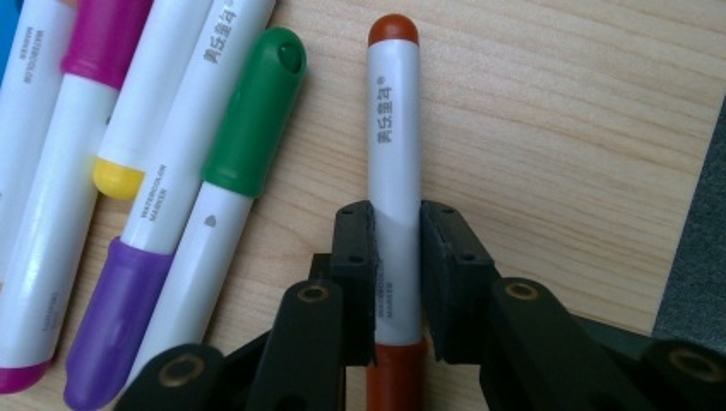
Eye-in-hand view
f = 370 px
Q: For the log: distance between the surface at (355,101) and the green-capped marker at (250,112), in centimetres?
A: approx 3 centimetres
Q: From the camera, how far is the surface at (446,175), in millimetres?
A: That's 113 millimetres.
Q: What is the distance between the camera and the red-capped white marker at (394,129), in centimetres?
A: The depth is 9 centimetres.
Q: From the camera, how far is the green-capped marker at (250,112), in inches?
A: That's 4 inches.
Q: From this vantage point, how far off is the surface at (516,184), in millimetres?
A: 112 millimetres from the camera.
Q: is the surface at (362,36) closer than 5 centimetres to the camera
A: No.
